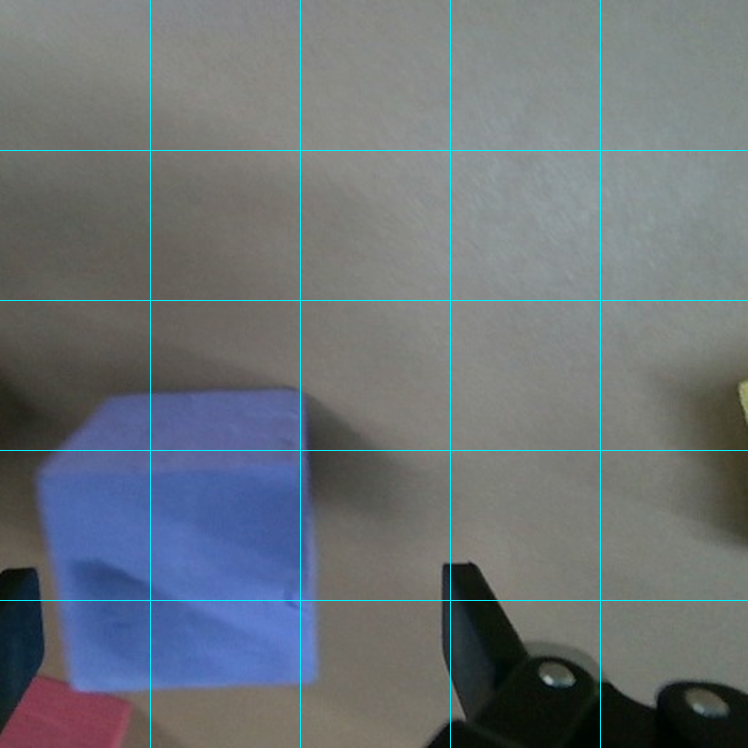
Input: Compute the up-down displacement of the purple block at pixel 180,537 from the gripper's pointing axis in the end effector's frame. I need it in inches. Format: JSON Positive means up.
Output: {"up_in": 0.7}
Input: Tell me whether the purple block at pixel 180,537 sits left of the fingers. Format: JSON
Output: {"result": true}
